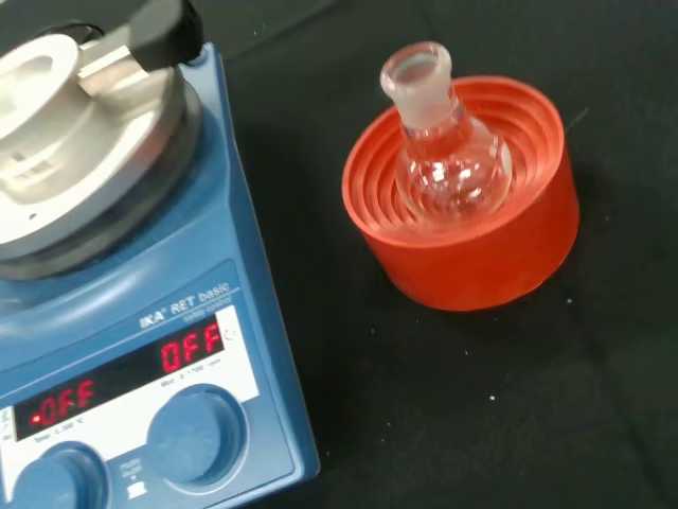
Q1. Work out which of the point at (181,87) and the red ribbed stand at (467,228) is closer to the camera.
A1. the red ribbed stand at (467,228)

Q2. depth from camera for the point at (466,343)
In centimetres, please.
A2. 27.2 cm

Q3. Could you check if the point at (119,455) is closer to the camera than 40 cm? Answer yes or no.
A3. yes

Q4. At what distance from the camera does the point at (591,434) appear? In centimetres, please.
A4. 23.3 cm

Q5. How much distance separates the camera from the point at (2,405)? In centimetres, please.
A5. 28.8 cm

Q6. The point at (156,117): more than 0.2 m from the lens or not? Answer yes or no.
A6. yes

